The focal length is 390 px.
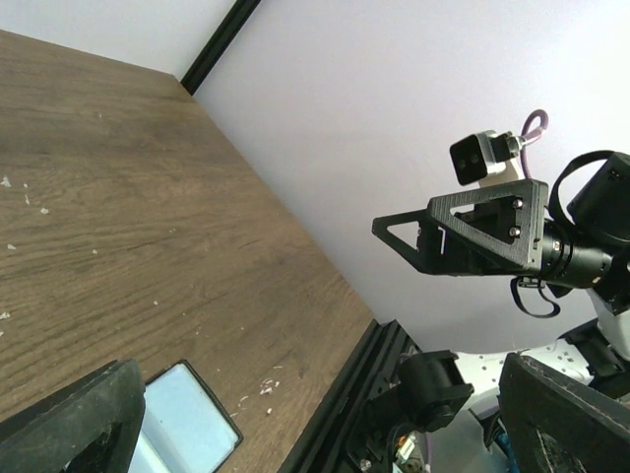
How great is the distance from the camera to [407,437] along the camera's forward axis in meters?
0.589

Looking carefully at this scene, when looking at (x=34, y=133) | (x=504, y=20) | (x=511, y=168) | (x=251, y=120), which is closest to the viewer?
(x=511, y=168)

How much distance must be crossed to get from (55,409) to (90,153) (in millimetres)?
539

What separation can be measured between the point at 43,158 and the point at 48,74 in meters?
0.194

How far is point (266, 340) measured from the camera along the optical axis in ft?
1.715

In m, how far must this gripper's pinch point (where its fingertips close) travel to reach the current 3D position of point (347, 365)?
0.555

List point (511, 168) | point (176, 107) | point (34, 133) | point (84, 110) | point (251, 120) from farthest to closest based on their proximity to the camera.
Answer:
1. point (251, 120)
2. point (176, 107)
3. point (84, 110)
4. point (34, 133)
5. point (511, 168)

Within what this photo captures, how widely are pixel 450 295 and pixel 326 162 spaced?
15.04 inches

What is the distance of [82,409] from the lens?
0.072 meters

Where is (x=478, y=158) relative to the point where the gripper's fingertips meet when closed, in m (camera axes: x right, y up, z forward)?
(0.142, 0.108, 0.248)

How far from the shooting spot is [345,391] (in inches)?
22.37

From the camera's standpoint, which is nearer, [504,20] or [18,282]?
[18,282]

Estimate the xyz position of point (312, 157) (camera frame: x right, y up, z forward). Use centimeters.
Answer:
(-1.4, 18.1, 84.5)

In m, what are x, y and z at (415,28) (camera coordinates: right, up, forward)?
(0.182, 0.398, 0.720)

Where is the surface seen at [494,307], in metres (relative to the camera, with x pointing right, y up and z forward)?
(0.351, -0.136, 0.766)

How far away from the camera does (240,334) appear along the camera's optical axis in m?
0.495

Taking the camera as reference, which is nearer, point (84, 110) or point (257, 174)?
point (84, 110)

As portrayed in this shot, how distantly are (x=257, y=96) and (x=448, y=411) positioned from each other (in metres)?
0.730

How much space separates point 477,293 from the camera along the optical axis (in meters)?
0.772

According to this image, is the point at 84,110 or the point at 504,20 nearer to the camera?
the point at 84,110

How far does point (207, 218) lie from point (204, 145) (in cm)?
22.2

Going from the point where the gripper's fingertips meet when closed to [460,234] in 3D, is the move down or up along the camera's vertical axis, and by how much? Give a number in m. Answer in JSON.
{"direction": "up", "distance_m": 0.039}

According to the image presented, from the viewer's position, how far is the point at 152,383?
370mm

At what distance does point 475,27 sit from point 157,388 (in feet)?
2.454

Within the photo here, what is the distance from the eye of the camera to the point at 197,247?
0.546 m

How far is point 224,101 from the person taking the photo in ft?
2.958

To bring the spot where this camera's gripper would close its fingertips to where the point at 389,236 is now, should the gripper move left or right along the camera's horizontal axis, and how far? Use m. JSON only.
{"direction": "right", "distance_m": 0.066}
